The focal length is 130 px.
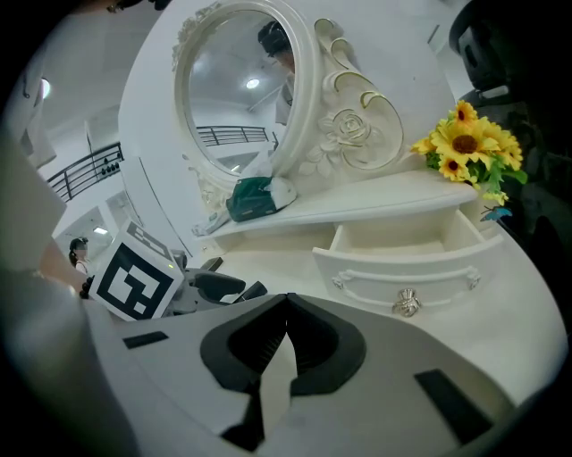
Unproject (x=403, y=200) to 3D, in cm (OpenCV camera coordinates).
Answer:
(12.2, -2.9, 11.5)

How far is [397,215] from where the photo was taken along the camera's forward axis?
11.7 centimetres

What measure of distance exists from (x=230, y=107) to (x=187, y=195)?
524.7 centimetres

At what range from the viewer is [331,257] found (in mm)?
117

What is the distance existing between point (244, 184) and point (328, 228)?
0.698 feet

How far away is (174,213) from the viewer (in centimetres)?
98.4

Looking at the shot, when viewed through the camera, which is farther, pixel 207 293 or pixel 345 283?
pixel 207 293

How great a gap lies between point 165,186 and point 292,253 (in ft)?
3.708

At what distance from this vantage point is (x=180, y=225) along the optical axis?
1.045 meters

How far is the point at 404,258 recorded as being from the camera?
0.078 meters

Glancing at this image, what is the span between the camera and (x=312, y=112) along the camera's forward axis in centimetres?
19.7

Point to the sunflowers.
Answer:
(464, 147)

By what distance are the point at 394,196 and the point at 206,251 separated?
1.808ft

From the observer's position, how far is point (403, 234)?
14.3 cm

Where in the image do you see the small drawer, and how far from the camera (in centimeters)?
[403,260], 7.7 centimeters

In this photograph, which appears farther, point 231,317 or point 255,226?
point 255,226

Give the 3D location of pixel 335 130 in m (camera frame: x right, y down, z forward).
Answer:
(0.084, -0.170, 0.198)

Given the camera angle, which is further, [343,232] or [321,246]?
[321,246]

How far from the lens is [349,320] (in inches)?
2.49
